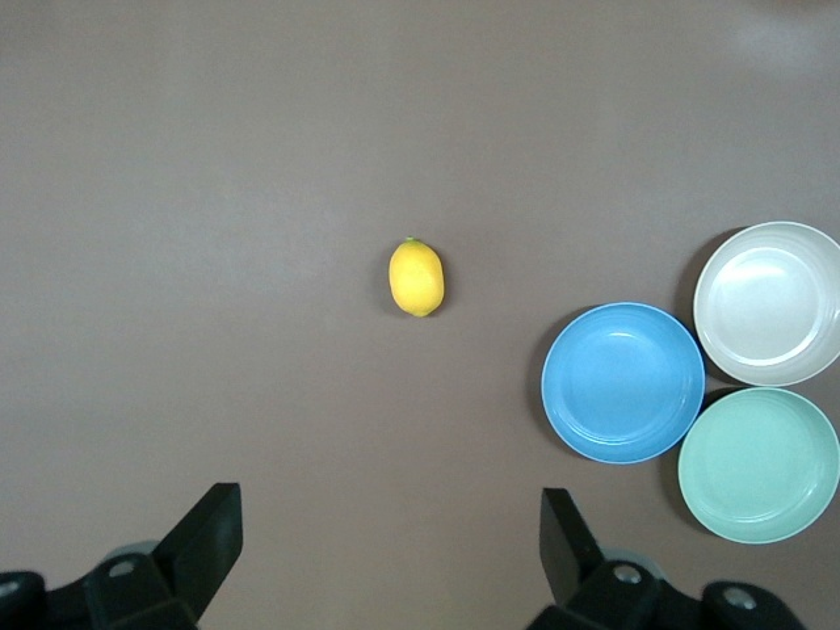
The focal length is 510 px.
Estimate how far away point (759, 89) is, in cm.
60.6
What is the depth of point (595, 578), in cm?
10.6
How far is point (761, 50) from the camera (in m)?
0.602
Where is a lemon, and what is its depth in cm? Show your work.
Location: (415, 269)
Edges: (409, 238), (422, 315)
Size in the image = √((422 - 409)² + (315 - 238)²) = 78 px
Physical size ≈ 9.1 cm
Distance = focal length · physical size / size in the image = 510 · 9.1 / 78 = 59.5 cm
